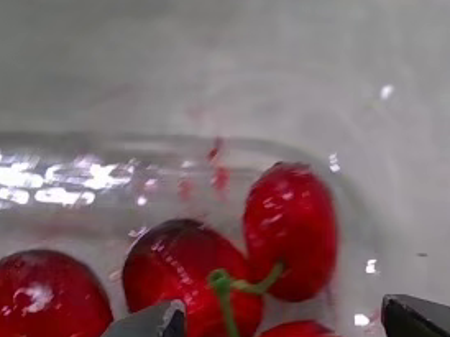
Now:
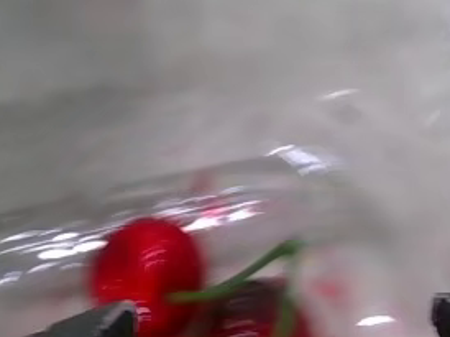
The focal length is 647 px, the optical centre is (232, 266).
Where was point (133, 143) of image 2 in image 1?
[149, 95]
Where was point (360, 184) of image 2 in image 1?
[367, 188]
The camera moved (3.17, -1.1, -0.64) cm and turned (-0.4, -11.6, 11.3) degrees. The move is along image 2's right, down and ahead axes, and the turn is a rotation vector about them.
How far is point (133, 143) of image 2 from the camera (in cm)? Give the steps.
Same point in image 1: (149, 95)
Lens distortion: small
Without the rotation = (149, 95) rotated by (0.4, 11.6, -11.3) degrees = (248, 99)
Shift in x = 248 - 133 = 115 px
Pixels from centre = 248 - 232 = 16 px
Depth = (focal length * move right - pixels from centre * move ahead) / shift = (647 * 3.17 - 16 * (-0.64)) / 115 = (2050.99 - (-10.24)) / 115 = 2061.23 / 115 = 17.9 cm
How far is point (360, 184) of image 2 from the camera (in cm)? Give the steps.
Same point in image 1: (367, 188)
Lens distortion: small
Without the rotation = (367, 188) rotated by (0.4, 11.6, -11.3) degrees = (491, 138)
Shift in x = 491 - 360 = 131 px
Pixels from centre = 491 - 232 = 259 px
Depth = (focal length * move right - pixels from centre * move ahead) / shift = (647 * 3.17 - 259 * (-0.64)) / 131 = (2050.99 - (-165.76)) / 131 = 2216.75 / 131 = 16.9 cm
